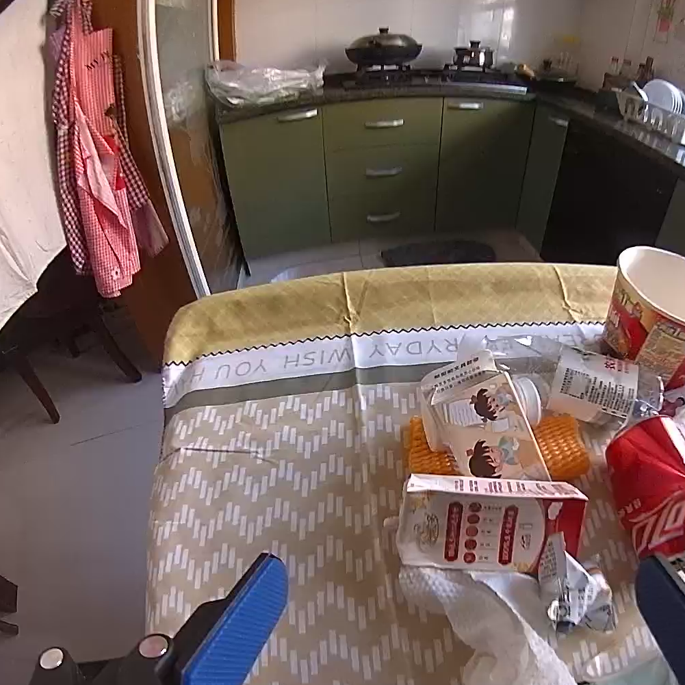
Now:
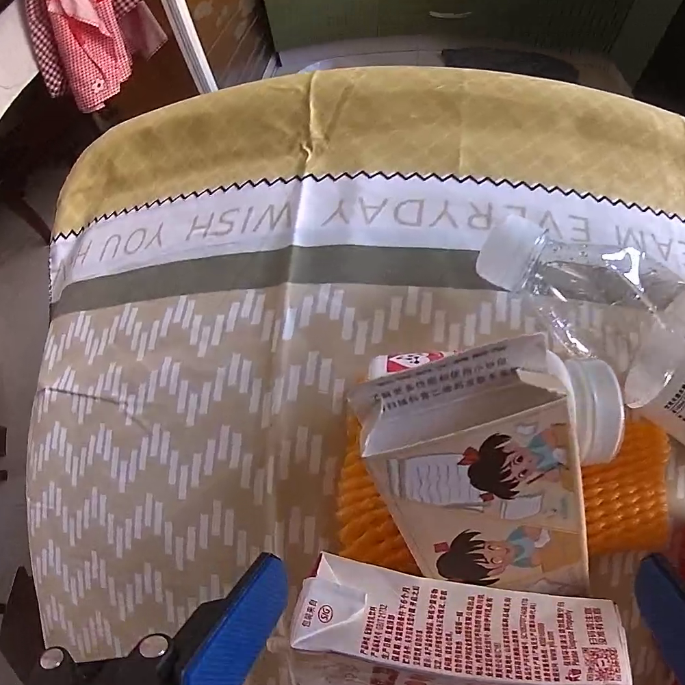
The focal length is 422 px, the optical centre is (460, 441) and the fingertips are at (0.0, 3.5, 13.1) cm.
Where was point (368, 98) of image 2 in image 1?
[378, 288]
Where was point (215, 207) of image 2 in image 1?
[299, 351]
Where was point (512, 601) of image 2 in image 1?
[511, 483]
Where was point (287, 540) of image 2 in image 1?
[378, 504]
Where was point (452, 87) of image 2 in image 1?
[422, 278]
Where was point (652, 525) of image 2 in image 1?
[579, 460]
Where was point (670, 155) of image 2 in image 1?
[549, 289]
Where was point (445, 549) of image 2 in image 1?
[471, 453]
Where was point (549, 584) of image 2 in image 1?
[527, 476]
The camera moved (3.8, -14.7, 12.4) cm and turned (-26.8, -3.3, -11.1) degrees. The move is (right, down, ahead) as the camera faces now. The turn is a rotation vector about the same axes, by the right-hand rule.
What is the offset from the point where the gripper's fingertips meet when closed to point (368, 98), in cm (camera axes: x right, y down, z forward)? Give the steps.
Match in image 1: (378, 288)
Lens distortion: too large to triangulate
Estimated depth ≈ 18.1 cm
Right of the camera ≈ -5.4 cm
Down from the camera ≈ -20.0 cm
Offset = (right, down, depth) - fingertips = (-5.4, -20.0, 18.1) - (0.0, 3.5, 13.1) = (-5.4, -23.5, 5.0) cm
Between the fingers? no
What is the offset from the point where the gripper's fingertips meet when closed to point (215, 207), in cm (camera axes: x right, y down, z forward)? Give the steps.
Match in image 1: (299, 351)
Lens distortion: too large to triangulate
Estimated depth ≈ 18.3 cm
Right of the camera ≈ -13.9 cm
Down from the camera ≈ -13.3 cm
Offset = (right, down, depth) - fingertips = (-13.9, -13.3, 18.3) - (0.0, 3.5, 13.1) = (-13.9, -16.8, 5.2) cm
Between the fingers? no
